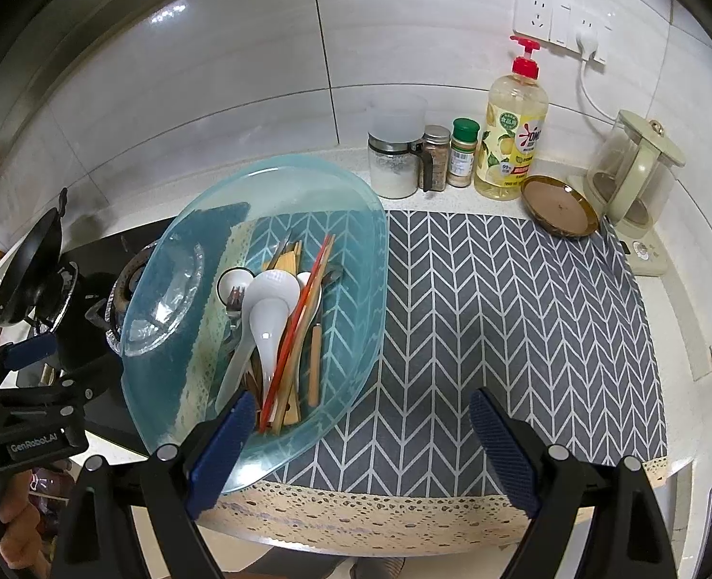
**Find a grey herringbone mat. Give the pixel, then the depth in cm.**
<499, 320>, 31 cm

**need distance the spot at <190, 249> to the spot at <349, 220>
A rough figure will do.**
23 cm

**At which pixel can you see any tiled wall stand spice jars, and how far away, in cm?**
<437, 156>, 38 cm

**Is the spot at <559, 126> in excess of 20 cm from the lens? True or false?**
True

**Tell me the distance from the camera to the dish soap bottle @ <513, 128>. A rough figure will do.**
31 cm

